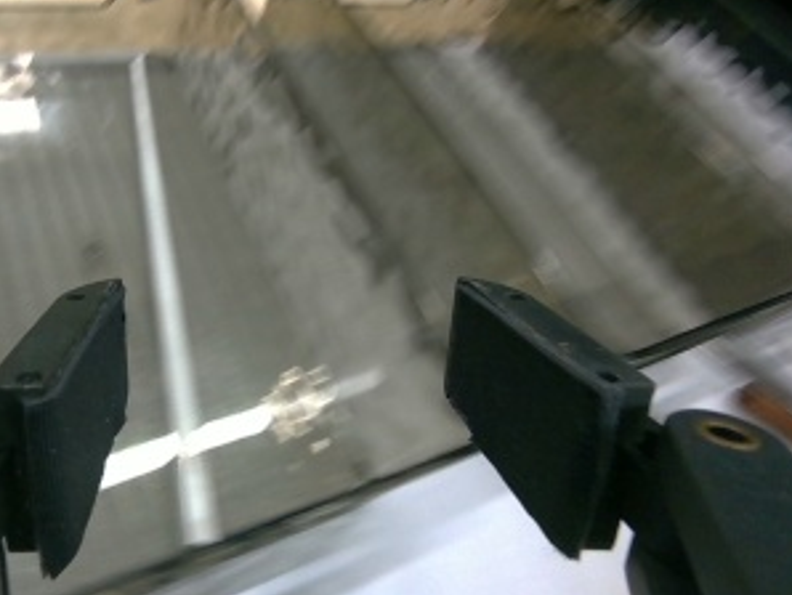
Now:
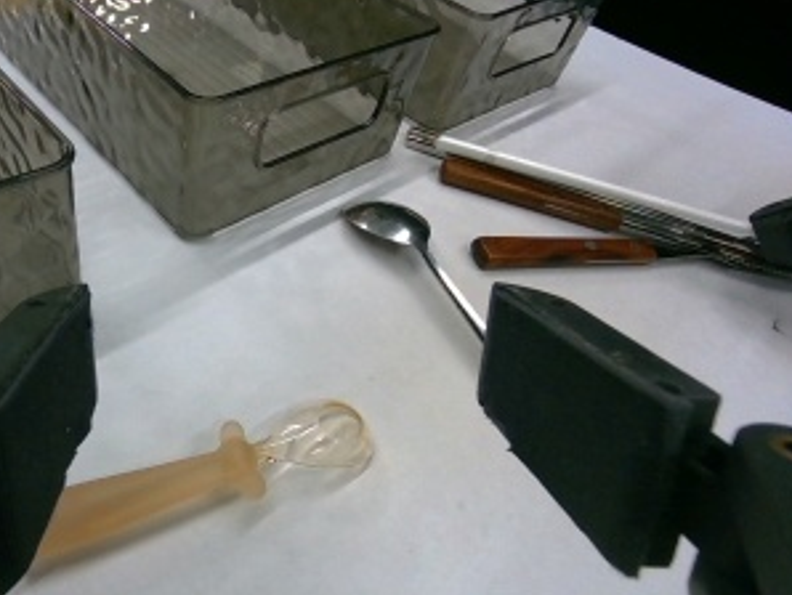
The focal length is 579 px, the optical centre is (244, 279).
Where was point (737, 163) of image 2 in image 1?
out of view
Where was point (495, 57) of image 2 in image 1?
out of view
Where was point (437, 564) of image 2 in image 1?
out of view
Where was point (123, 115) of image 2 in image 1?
[459, 277]
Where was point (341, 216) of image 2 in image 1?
hidden
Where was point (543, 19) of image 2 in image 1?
out of view
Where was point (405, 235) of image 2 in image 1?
hidden
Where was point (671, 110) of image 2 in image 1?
out of view
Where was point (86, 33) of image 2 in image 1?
[452, 176]
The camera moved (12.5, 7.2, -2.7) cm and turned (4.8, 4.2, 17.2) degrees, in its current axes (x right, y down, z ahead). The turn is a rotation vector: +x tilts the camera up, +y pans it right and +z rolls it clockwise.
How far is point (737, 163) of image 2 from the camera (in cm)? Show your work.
Match in image 1: out of view, so can't triangulate
Depth by eye: about 38.3 cm
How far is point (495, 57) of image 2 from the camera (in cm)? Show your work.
Match in image 1: out of view, so can't triangulate
Depth by eye: about 33.9 cm
